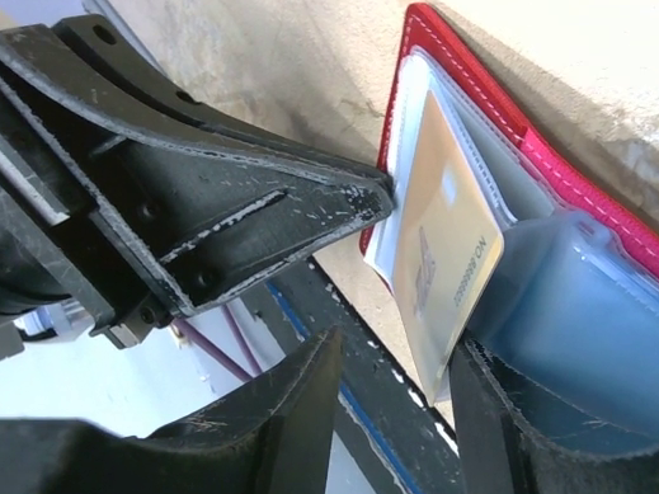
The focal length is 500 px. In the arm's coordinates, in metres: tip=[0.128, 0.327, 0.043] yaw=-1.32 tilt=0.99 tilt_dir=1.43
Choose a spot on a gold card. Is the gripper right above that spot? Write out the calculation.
Gold card: at (450, 240)
Going straight down, the gripper lands at: (422, 323)
Error right in the picture ≈ 0.012 m
Error up in the picture ≈ 0.034 m
Picture right, in the arm's axes = (cos(yaw), sin(yaw)) = (cos(-1.32), sin(-1.32)) = (0.248, -0.969)
Picture up, in the arm's axes = (-sin(yaw), cos(yaw)) = (0.969, 0.248)
Move = error right * picture right + error up * picture up = 0.012 * (0.248, -0.969) + 0.034 * (0.969, 0.248) = (0.036, -0.003) m
Goal = tip + move = (0.128, 0.327) + (0.036, -0.003) = (0.164, 0.324) m
Distance to move = sqrt(0.036^2 + (-0.003)^2) = 0.036 m
Lined up (within 0.02 m)? 0.036 >= 0.02, so no
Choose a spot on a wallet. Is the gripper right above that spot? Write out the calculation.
Wallet: at (635, 352)
Going straight down, the gripper lands at: (422, 323)
Error right in the picture ≈ 0.062 m
Error up in the picture ≈ 0.029 m (measured parallel to the ground, though from here the point appears below the landing spot)
Picture right, in the arm's axes = (cos(yaw), sin(yaw)) = (cos(-1.32), sin(-1.32)) = (0.248, -0.969)
Picture up, in the arm's axes = (-sin(yaw), cos(yaw)) = (0.969, 0.248)
Move = error right * picture right + error up * picture up = 0.062 * (0.248, -0.969) + 0.029 * (0.969, 0.248) = (0.043, -0.053) m
Goal = tip + move = (0.128, 0.327) + (0.043, -0.053) = (0.171, 0.274) m
Distance to move = sqrt(0.043^2 + (-0.053)^2) = 0.068 m
Lined up (within 0.02 m)? 0.068 >= 0.02, so no
